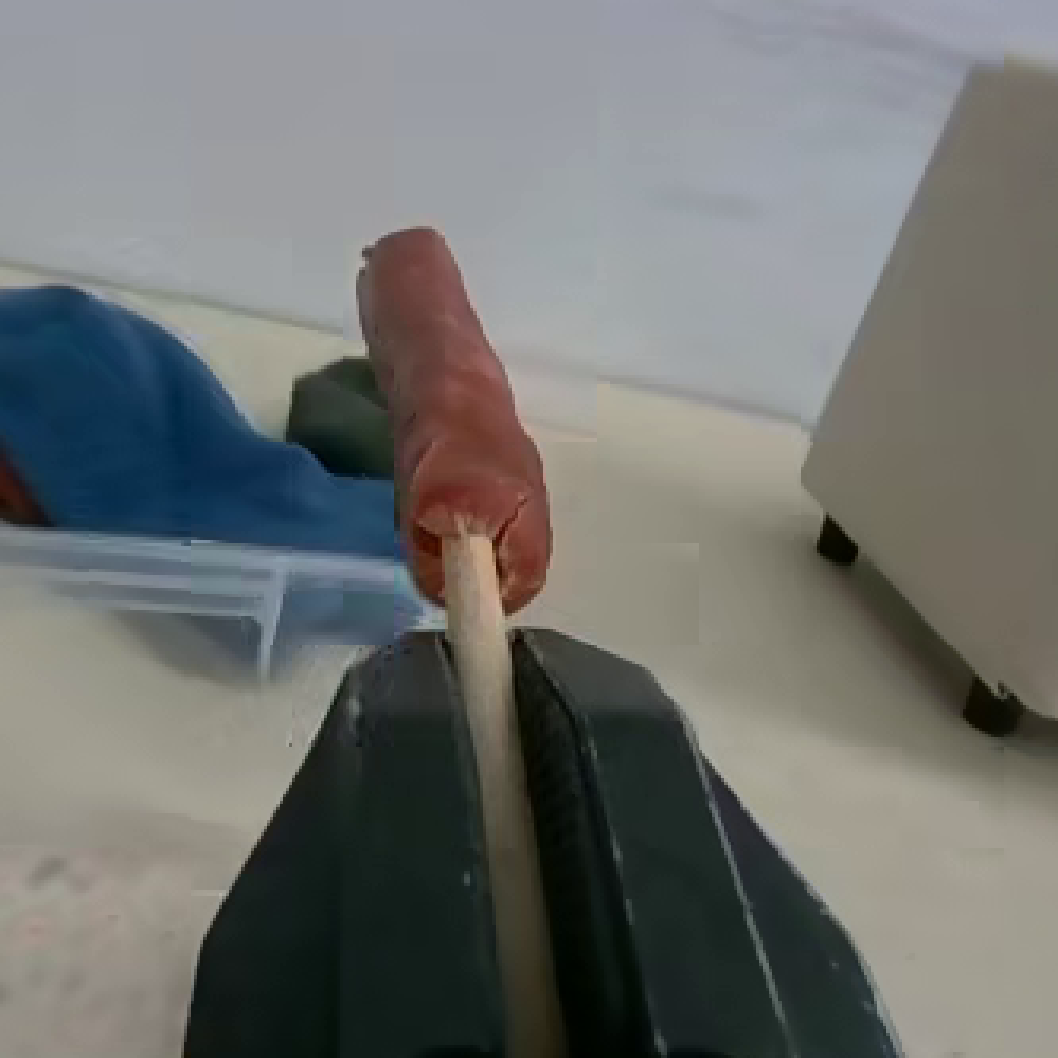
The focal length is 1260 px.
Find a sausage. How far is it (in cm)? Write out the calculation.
Position in the image: (468, 465)
Opposite edges: (395, 433), (514, 410)
Size in the image = √((514 - 395)² + (433 - 410)²) = 121 px
Physical size ≈ 1.2 cm
Distance from the camera = focal length × physical size / size in the image = 1260 × 1.2 / 121 = 12.5 cm
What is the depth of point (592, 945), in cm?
6.5
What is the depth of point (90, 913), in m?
0.24
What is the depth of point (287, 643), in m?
0.33
